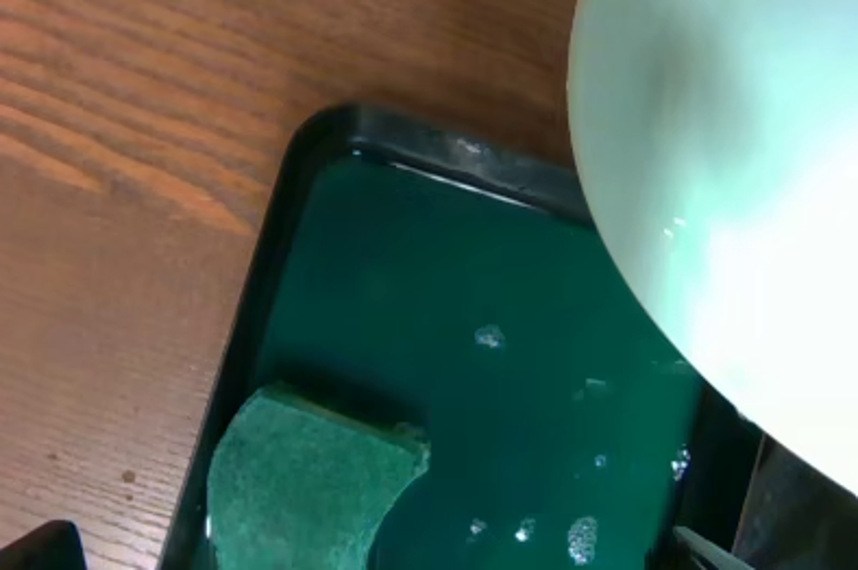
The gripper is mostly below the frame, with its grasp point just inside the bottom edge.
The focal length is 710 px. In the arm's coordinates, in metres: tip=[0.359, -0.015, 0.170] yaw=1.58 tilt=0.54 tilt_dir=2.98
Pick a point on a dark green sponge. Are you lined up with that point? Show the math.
Dark green sponge: at (310, 475)
Going straight down, the gripper lands at: (320, 445)
Offset right in the image ≈ -0.003 m
Offset up in the image ≈ -0.010 m
Image right, in the arm's axes = (cos(yaw), sin(yaw)) = (cos(1.58), sin(1.58)) = (-0.009, 1.000)
Image up, in the arm's axes = (-sin(yaw), cos(yaw)) = (-1.000, -0.009)
Move = offset right × image right + offset up × image up = -0.003 × (-0.009, 1.000) + (-0.010) × (-1.000, -0.009) = (0.010, -0.003) m
Target = tip + move = (0.359, -0.015) + (0.010, -0.003) = (0.369, -0.018) m
Distance to move = √(0.010² + (-0.003)²) = 0.010 m
Lined up (within 0.02 m)? 0.010 < 0.02, so yes
